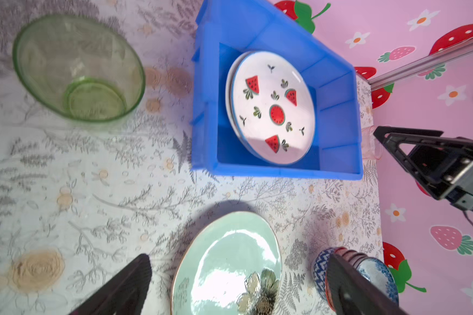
On the horizontal axis of the image, the gripper is positioned relative to the pale green flower plate at (x=226, y=281) on the right.
To line up with the gripper, the cream plate at (x=272, y=103) should be shifted sideways, as seen in the image, to the left.
the on-screen vertical direction for getting the cream plate at (x=272, y=103) to the blue plastic bin at (x=241, y=24) is up
